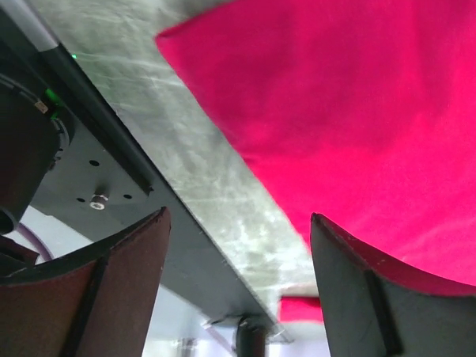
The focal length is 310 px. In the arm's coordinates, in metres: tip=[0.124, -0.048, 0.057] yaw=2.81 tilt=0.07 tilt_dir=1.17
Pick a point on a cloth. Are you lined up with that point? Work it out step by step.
Cloth: pixel (359, 100)
Going straight down, the gripper lands at: (243, 137)
Offset right in the image ≈ 0.058 m
Offset up in the image ≈ 0.032 m
Image right, in the arm's axes = (cos(yaw), sin(yaw)) = (cos(2.81), sin(2.81)) = (-0.946, 0.326)
Image up, in the arm's axes = (-sin(yaw), cos(yaw)) = (-0.326, -0.946)
Move = offset right × image right + offset up × image up = 0.058 × (-0.946, 0.326) + 0.032 × (-0.326, -0.946) = (-0.065, -0.011) m
Target = tip + move = (0.124, -0.048) + (-0.065, -0.011) = (0.059, -0.059) m
Distance to move = √((-0.065)² + (-0.011)²) = 0.066 m
Lined up (within 0.02 m)? 0.066 ≥ 0.02, so no
